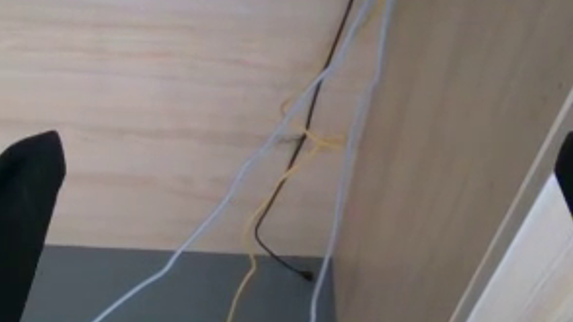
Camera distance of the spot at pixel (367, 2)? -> roughly 87.8 centimeters
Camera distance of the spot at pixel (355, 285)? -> roughly 103.4 centimeters
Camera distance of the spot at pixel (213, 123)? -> roughly 104.9 centimeters
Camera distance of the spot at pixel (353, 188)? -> roughly 109.4 centimeters
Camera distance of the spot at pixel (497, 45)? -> roughly 53.7 centimeters
